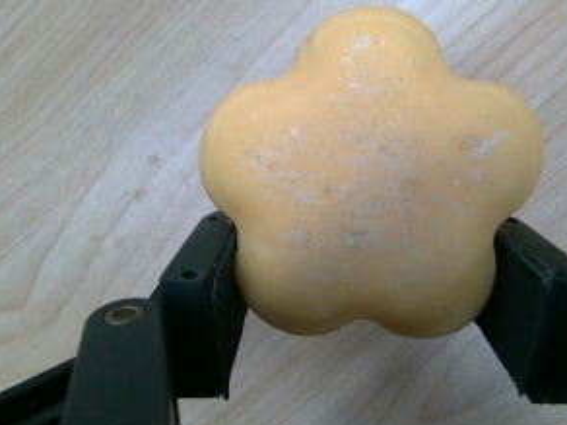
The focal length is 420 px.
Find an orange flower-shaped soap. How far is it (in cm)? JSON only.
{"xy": [373, 154], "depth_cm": 6.3}
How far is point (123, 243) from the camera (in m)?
0.138
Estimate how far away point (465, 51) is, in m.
0.123
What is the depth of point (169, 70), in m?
0.129
